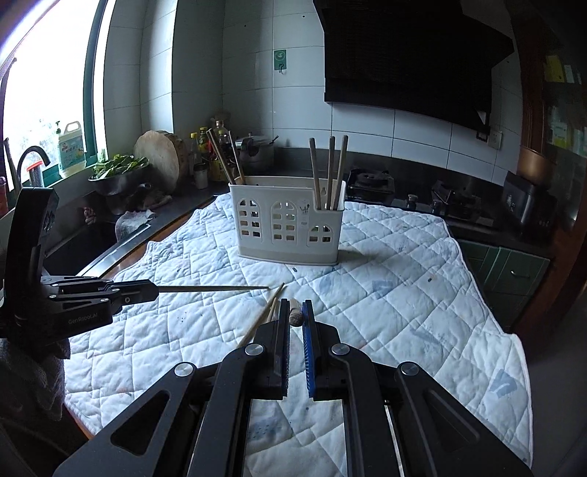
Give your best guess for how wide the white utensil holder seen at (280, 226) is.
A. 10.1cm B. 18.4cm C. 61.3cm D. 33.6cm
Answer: B
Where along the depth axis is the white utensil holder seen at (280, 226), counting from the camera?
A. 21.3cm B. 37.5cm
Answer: B
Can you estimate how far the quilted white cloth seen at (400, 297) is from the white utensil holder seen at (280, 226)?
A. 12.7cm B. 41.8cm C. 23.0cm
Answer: C
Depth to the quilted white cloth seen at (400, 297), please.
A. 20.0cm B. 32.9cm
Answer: B
